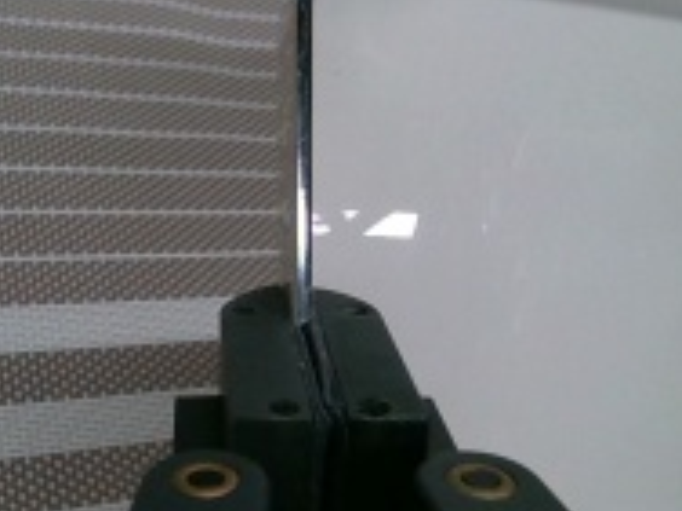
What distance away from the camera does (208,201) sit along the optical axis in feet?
0.66

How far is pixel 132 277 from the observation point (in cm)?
17.8

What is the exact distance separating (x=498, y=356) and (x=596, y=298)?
0.091ft

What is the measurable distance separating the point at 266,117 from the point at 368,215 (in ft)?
0.32

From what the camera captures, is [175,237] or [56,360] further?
[175,237]

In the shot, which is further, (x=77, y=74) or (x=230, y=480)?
(x=77, y=74)

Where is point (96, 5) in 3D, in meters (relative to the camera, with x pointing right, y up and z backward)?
(-0.071, 0.072, -0.224)

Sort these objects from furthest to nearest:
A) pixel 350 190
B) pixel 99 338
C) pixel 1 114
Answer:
pixel 1 114 → pixel 99 338 → pixel 350 190

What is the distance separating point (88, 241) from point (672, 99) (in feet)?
0.43

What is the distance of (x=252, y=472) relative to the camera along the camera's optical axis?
2.78 inches

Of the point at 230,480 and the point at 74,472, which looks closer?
the point at 230,480

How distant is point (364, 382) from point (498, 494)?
0.02m

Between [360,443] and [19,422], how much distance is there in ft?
0.32

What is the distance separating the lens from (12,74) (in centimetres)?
19.5

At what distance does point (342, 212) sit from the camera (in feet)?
0.46

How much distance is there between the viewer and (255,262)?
0.20 m

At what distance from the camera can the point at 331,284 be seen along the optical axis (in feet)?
0.45

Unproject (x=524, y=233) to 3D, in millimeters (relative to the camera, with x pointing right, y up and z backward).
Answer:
(35, 4, -161)

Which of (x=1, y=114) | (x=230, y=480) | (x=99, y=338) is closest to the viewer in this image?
(x=230, y=480)

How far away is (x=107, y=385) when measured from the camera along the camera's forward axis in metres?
0.16

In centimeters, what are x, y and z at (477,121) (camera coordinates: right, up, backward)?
(2.5, 2.6, -16.0)

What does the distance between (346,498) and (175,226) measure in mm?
127

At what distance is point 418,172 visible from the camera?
0.494ft
